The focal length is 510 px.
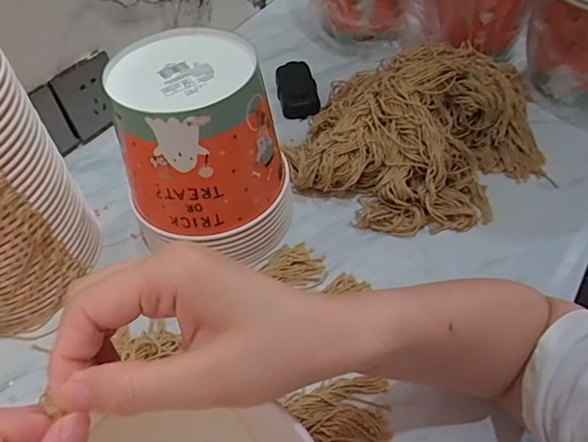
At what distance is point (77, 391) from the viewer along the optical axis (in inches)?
8.02

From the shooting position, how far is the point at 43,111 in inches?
23.77

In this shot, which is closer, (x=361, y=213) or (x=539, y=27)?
(x=361, y=213)

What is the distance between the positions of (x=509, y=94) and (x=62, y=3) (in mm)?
532

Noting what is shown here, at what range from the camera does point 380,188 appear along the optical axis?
0.541 meters

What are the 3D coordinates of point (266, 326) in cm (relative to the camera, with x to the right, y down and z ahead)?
(-1.2, 4.4, 21.0)

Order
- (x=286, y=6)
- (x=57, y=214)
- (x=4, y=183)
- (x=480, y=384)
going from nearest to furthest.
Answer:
(x=480, y=384), (x=4, y=183), (x=57, y=214), (x=286, y=6)

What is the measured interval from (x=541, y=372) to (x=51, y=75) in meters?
0.585

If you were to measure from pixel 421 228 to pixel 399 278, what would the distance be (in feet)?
0.212

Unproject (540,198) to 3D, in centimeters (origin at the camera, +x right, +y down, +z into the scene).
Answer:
(27.4, -2.5, 56.1)

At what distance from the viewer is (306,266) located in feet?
1.676

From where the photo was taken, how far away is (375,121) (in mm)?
563

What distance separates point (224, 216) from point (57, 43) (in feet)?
1.045

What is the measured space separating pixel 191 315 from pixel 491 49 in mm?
681

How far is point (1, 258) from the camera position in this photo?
433mm

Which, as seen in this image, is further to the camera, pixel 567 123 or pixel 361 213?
pixel 567 123

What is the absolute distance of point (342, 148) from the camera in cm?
55.6

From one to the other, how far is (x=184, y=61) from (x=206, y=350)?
322 millimetres

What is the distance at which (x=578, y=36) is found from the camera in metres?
0.603

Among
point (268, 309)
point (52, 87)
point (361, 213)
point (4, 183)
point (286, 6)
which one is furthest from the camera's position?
point (286, 6)

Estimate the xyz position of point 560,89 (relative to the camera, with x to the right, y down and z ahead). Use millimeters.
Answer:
(344, -169, 653)

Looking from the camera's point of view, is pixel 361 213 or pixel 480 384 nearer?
pixel 480 384

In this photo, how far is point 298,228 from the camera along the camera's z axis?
0.551 m
